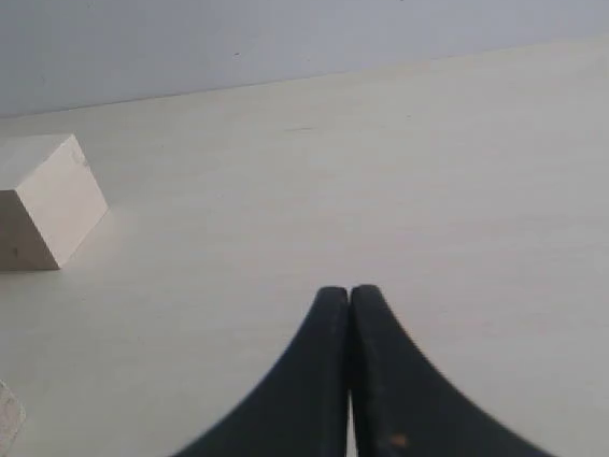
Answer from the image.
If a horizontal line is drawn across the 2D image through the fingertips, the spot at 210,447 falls below it.
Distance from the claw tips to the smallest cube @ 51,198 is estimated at 0.374 metres.
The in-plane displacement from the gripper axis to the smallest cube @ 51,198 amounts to 0.225 metres to the left and 0.086 metres down.
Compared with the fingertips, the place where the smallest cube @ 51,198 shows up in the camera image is higher.
